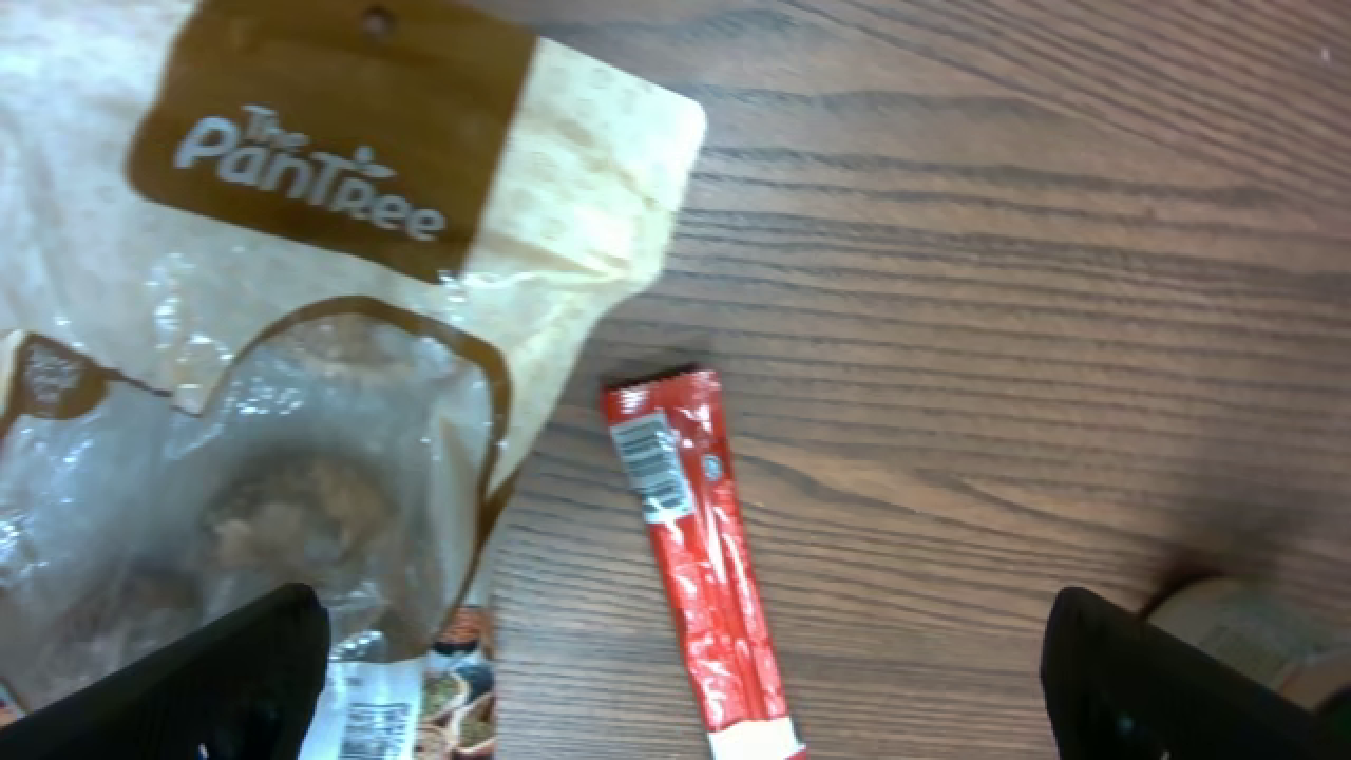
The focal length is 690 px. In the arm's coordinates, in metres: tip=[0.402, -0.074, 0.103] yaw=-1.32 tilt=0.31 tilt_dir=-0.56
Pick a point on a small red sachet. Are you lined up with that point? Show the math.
Small red sachet: at (663, 412)
Going straight down, the gripper lands at: (587, 407)
Offset right in the picture ≈ 0.021 m
Offset up in the picture ≈ 0.000 m
Picture right, in the arm's axes = (cos(yaw), sin(yaw)) = (cos(-1.32), sin(-1.32)) = (0.248, -0.969)
Picture up, in the arm's axes = (-sin(yaw), cos(yaw)) = (0.969, 0.248)
Move = offset right · picture right + offset up · picture up = 0.021 · (0.248, -0.969) + 0.000 · (0.969, 0.248) = (0.005, -0.020) m
New position = tip + move = (0.402, -0.074) + (0.005, -0.020) = (0.407, -0.094) m
Length of the move = √(0.005² + (-0.020)²) = 0.021 m
Lined up (within 0.02 m)? 0.021 ≥ 0.02, so no
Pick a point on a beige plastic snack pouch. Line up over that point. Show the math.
Beige plastic snack pouch: at (340, 191)
Going straight down, the gripper lands at: (587, 407)
Offset right in the picture ≈ -0.055 m
Offset up in the picture ≈ 0.059 m
Picture right, in the arm's axes = (cos(yaw), sin(yaw)) = (cos(-1.32), sin(-1.32)) = (0.248, -0.969)
Picture up, in the arm's axes = (-sin(yaw), cos(yaw)) = (0.969, 0.248)
Move = offset right · picture right + offset up · picture up = -0.055 · (0.248, -0.969) + 0.059 · (0.969, 0.248) = (0.044, 0.068) m
New position = tip + move = (0.402, -0.074) + (0.044, 0.068) = (0.446, -0.006) m
Length of the move = √(0.044² + 0.068²) = 0.081 m
Lined up before moving (within 0.02 m)? 0.081 ≥ 0.02, so no
